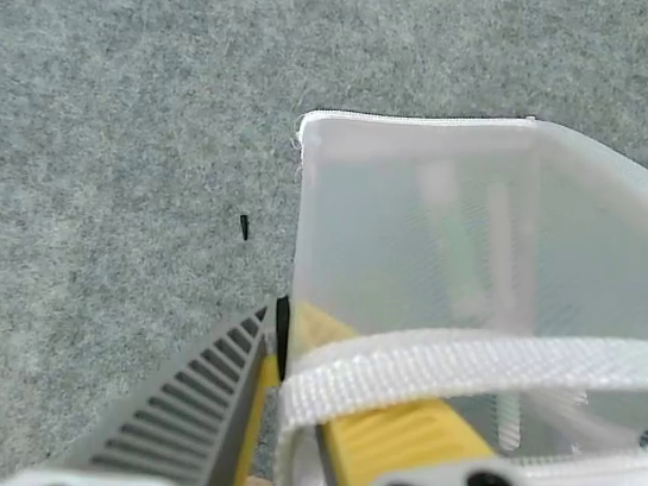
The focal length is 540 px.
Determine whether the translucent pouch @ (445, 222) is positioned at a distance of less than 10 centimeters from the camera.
No.
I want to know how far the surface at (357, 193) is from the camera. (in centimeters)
Approx. 20.7 centimeters.
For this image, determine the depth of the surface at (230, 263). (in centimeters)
Approx. 26.4 centimeters.
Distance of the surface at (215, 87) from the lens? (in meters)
Approx. 0.265 meters.
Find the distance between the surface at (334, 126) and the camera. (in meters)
Approx. 0.251 meters.
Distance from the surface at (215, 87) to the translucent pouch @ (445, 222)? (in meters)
Approx. 0.134 meters.
